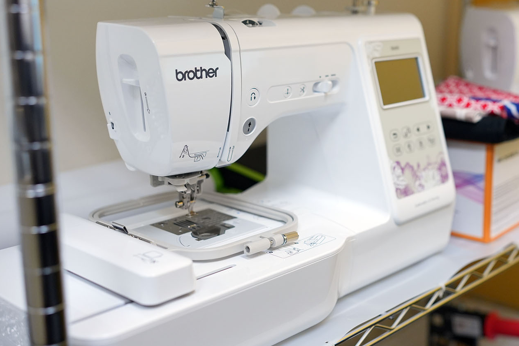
lens-to-spot at pixel x=172, y=61 distance (mm): 903
3D dist the white sewing machine near x=254, y=236 to the presser foot near x=183, y=188 (mm): 90
3D distance between the orange and white box near x=493, y=186 and the spot at pixel x=508, y=152 (mm): 48
shallower of the orange and white box near x=493, y=186 and the white sewing machine near x=254, y=236: white sewing machine
depth of the presser foot near x=183, y=188 (mm): 988
farther target (the spot at pixel x=508, y=152, the spot at pixel x=210, y=52): spot at pixel x=508, y=152
range the spot at pixel x=210, y=52 to the spot at pixel x=23, y=167 (mm): 245
